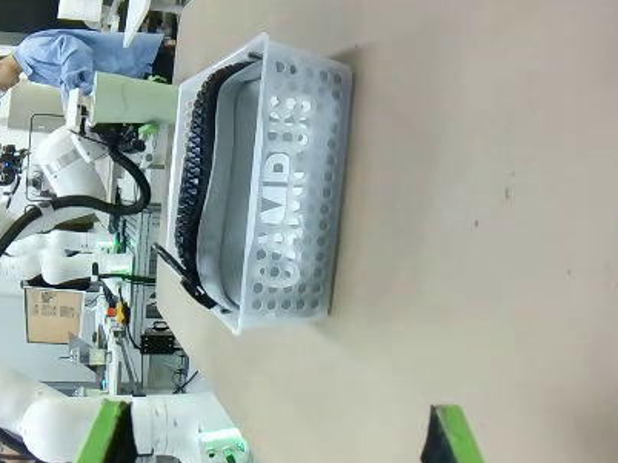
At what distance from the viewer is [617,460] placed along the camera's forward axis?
194 mm

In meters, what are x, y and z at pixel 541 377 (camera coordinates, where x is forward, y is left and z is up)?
(0.243, -0.111, -0.067)

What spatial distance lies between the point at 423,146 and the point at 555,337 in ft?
0.495

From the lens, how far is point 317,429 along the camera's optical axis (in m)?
0.488

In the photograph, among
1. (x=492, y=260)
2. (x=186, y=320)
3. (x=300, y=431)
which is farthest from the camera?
(x=186, y=320)

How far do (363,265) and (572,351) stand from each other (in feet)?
0.697

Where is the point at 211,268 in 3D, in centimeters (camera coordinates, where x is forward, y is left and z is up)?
(40.9, 7.2, -2.7)

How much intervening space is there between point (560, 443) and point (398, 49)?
265mm

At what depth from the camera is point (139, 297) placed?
2.019 m

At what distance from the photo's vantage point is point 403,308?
14.44 inches

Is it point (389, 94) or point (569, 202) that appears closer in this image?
point (569, 202)

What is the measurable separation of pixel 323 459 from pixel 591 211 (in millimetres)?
340

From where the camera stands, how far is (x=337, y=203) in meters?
0.418

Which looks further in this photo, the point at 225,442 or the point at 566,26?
the point at 225,442

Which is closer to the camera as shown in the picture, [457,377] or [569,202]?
[569,202]

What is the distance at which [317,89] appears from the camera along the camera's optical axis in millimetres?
395

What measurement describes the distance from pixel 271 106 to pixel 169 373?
1.972 meters

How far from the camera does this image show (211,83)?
405mm

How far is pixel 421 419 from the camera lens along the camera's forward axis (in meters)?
0.339

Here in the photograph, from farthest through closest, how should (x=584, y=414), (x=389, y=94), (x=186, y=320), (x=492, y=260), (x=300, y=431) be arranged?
1. (x=186, y=320)
2. (x=300, y=431)
3. (x=389, y=94)
4. (x=492, y=260)
5. (x=584, y=414)

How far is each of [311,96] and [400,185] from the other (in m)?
0.090

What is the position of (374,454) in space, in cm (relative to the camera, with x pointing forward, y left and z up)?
(39.6, -5.2, -16.5)

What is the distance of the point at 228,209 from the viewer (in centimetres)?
41.4
